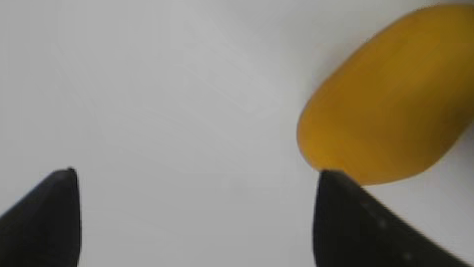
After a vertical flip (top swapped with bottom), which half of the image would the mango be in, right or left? right
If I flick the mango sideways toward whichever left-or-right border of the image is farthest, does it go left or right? left
